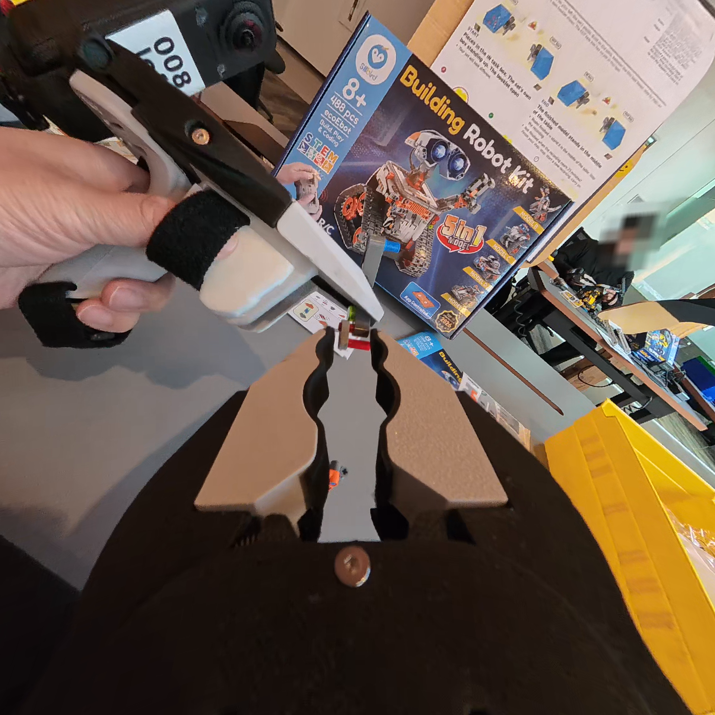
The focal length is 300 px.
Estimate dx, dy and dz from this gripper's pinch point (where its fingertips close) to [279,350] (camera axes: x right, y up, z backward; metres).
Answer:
(-0.069, -0.007, -0.118)

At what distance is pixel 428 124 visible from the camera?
351 mm

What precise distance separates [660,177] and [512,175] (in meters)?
4.662

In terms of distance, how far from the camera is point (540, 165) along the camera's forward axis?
1.369 feet

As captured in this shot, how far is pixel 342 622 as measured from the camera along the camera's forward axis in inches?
1.73

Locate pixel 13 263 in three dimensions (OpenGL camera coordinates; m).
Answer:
(-0.119, 0.032, -0.104)

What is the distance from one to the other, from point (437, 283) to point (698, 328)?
316.5 centimetres

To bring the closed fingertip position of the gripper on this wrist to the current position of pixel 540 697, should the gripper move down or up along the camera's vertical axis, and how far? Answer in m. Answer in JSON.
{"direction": "down", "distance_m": 0.056}

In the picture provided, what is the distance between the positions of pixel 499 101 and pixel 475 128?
4.14 inches

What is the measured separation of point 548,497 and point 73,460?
206 mm

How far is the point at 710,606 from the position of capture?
0.684 feet

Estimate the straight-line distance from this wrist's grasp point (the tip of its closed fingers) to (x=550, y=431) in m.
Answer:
0.470

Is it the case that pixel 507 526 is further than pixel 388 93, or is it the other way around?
pixel 388 93

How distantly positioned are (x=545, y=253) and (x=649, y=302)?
148.7cm

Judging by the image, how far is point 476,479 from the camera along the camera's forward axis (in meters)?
0.068

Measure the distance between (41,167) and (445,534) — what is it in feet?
0.526

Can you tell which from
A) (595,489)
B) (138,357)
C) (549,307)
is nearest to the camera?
(138,357)

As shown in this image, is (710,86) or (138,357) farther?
(710,86)

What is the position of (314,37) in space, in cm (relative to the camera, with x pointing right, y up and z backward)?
(-69.4, 521.8, -488.5)

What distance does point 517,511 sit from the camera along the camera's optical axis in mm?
62

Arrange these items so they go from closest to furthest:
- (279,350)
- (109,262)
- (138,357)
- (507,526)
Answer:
(507,526) < (109,262) < (138,357) < (279,350)

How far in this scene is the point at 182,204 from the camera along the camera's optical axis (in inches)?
4.37

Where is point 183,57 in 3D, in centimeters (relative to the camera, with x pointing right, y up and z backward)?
(-8.3, 14.3, -14.4)

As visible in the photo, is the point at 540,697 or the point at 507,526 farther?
the point at 507,526

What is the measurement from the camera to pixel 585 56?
0.375m

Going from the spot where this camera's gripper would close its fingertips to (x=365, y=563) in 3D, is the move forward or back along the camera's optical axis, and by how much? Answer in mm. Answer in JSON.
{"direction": "back", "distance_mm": 102}

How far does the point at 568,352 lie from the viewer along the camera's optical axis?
2.276m
